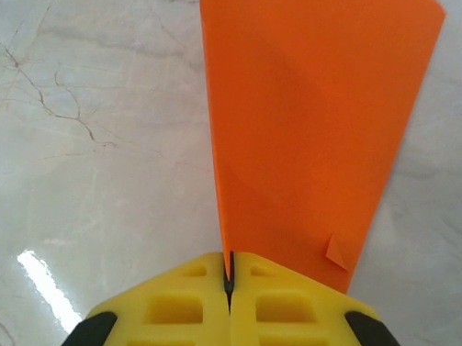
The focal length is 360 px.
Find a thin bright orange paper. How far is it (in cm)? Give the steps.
Pixel: (319, 44)
Edge pixels: (208, 81), (398, 148)
Size in the image = √((398 − 208)² + (148 − 81)²) = 201 px
True size ≈ 7.1 cm
Depth = focal length × true size / size in the image = 360 × 7.1 / 201 = 12.7 cm
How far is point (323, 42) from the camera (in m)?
0.14
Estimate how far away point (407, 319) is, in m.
0.10
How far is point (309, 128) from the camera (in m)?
0.13
